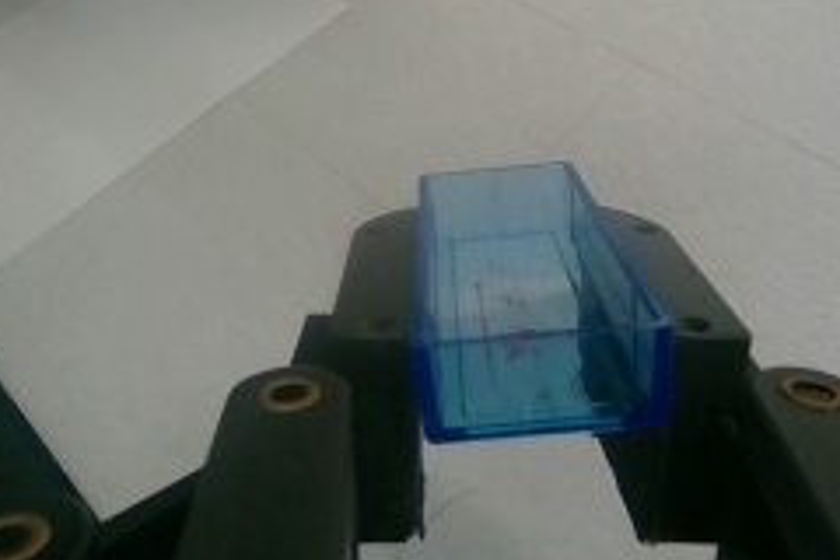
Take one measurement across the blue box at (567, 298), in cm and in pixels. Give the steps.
Actual size ≈ 2.5 cm
Edge pixels: (416, 307), (653, 293)
Apparent size = √((653 - 416)² + (307 - 293)²) = 237 px
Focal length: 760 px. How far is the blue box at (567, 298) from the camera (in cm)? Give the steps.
Depth = focal length × actual size / apparent size = 760 × 2.5 / 237 = 8.0 cm
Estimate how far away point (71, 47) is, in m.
0.282
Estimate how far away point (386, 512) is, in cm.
8.1
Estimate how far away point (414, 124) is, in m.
0.240
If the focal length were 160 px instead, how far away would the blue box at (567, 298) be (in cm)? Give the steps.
Depth = focal length × actual size / apparent size = 160 × 2.5 / 237 = 1.7 cm
